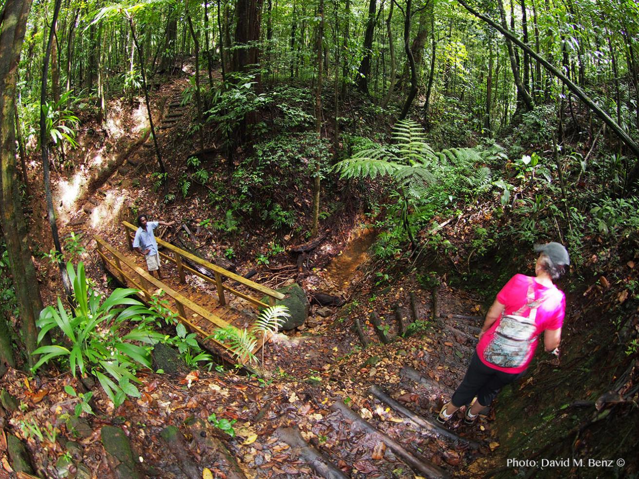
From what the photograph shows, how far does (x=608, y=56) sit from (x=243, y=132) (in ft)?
26.3

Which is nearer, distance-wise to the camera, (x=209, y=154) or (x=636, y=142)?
(x=636, y=142)

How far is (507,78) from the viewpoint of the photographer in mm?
14498

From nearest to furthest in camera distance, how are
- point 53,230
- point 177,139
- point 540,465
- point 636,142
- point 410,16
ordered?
point 540,465 < point 53,230 < point 636,142 < point 410,16 < point 177,139

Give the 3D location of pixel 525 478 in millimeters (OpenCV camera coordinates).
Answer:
(1366, 1591, 2431)

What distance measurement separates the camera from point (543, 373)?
3408 mm

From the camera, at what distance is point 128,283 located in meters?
7.98

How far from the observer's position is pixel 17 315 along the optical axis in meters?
3.64

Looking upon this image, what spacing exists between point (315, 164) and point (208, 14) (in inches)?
282

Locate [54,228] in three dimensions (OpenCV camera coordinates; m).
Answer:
(-3.05, -0.13, 4.21)

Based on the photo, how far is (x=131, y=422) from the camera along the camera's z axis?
2788 mm

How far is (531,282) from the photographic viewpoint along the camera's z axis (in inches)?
110

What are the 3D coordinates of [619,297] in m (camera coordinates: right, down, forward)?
(2.68, 0.52, 3.27)

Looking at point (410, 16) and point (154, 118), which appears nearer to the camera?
point (410, 16)

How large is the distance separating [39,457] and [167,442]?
78cm

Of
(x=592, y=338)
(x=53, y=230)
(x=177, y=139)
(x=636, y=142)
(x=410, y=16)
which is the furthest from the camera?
(x=177, y=139)

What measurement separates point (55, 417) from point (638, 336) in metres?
4.26

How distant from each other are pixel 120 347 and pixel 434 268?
4.56m

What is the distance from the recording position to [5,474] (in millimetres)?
2241

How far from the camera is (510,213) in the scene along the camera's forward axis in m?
5.37

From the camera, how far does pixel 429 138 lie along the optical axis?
11.0 metres

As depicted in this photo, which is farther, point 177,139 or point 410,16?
point 177,139

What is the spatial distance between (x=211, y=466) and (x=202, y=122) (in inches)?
385
